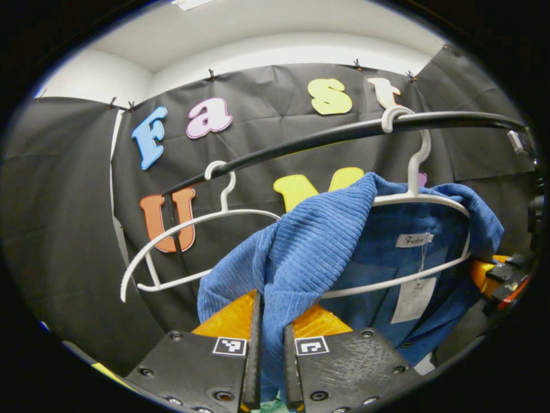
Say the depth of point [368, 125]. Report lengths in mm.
126 millimetres.
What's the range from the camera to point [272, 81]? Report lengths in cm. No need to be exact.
62 centimetres.
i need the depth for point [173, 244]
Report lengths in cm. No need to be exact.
67 centimetres.
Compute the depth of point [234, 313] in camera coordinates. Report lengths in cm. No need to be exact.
9 centimetres.
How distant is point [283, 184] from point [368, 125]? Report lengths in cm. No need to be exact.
48 centimetres.
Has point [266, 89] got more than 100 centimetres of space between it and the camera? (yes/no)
No.
